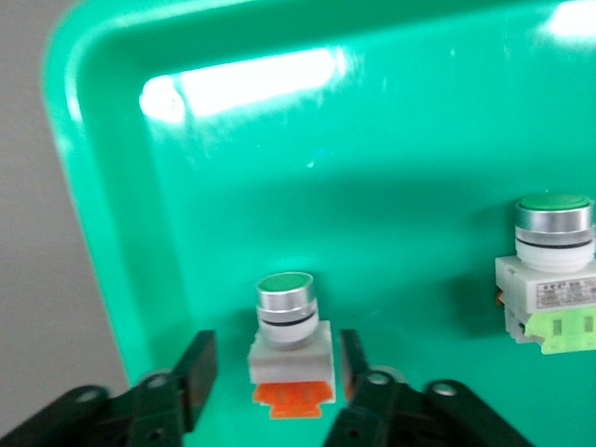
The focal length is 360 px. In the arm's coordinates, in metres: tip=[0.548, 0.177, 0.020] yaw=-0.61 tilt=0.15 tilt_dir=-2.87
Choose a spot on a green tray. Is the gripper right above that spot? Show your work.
Green tray: pixel (357, 143)
Going straight down, the gripper lands at: (278, 363)
Error right in the image ≈ 0.036 m
Error up in the image ≈ 0.097 m
Image right, in the arm's axes = (cos(yaw), sin(yaw)) = (cos(-0.61), sin(-0.61)) = (0.820, -0.573)
Image up, in the arm's axes = (-sin(yaw), cos(yaw)) = (0.573, 0.820)
Move = error right × image right + error up × image up = 0.036 × (0.820, -0.573) + 0.097 × (0.573, 0.820) = (0.085, 0.059) m
Target = tip + move = (0.548, 0.177) + (0.085, 0.059) = (0.633, 0.236) m
Length of the move = √(0.085² + 0.059²) = 0.103 m
Lined up (within 0.02 m)? 0.103 ≥ 0.02, so no
